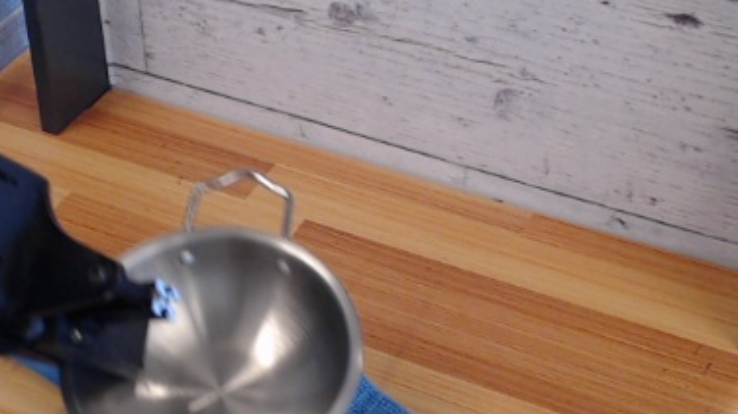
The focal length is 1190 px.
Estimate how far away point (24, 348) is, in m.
0.38
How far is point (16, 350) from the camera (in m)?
0.38
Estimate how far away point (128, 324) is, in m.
0.39
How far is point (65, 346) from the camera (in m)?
0.36
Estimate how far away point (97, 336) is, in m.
0.36
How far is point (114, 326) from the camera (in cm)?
37.2
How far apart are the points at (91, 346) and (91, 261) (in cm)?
3.5
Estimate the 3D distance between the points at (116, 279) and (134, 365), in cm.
6.2
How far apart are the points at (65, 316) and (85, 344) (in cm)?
1.0
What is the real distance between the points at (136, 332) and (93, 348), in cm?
2.9
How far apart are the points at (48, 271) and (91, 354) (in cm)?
3.5
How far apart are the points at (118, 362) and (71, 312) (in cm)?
3.0
